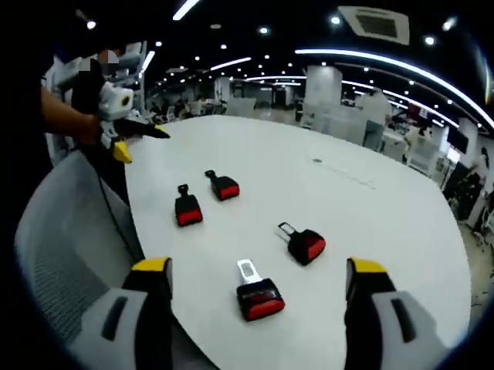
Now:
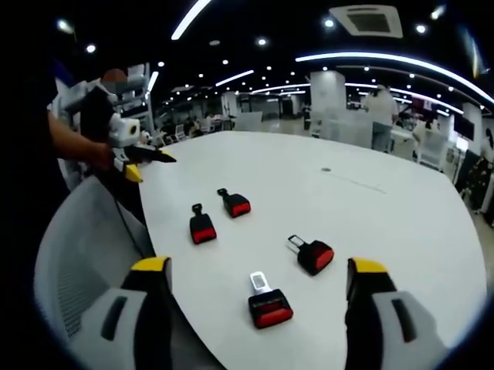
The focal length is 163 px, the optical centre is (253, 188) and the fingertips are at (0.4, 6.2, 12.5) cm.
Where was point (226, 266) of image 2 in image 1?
[212, 252]
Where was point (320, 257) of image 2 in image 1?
[312, 247]
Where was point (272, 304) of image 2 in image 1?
[263, 295]
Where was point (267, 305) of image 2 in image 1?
[257, 296]
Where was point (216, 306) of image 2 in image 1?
[202, 296]
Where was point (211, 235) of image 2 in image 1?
[197, 218]
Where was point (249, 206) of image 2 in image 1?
[238, 189]
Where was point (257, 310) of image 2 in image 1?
[247, 301]
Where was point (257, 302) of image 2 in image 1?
[247, 292]
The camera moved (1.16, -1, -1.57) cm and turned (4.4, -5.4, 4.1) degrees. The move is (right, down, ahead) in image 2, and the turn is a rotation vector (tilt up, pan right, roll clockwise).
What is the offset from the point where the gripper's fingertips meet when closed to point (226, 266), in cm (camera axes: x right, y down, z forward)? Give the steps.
Match in image 1: (212, 252)
Lens distortion: small
With the camera's turn undone = (212, 252) rotated by (-4.4, 5.4, -4.1) degrees = (232, 268)
Parallax in x = 232 - 226 = 6 px, too small to triangulate
Estimated depth ≈ 25.4 cm
Right of the camera ≈ -4.6 cm
Down from the camera ≈ 13.3 cm
From the fingertips = (right, down, depth) - fingertips = (-4.6, 13.3, 25.4) - (0.4, 6.2, 12.5) = (-5.0, 7.1, 12.9) cm
Would the fingertips close on that exact spot? no
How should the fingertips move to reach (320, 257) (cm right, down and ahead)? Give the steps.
Match in image 1: (312, 247)
Lens distortion: too large to triangulate
Estimated depth ≈ 21.6 cm
Right of the camera ≈ 10.2 cm
Down from the camera ≈ 10.5 cm
From the fingertips = (right, down, depth) - fingertips = (10.2, 10.5, 21.6) - (0.4, 6.2, 12.5) = (9.8, 4.3, 9.1) cm
Would the fingertips close on that exact spot? no
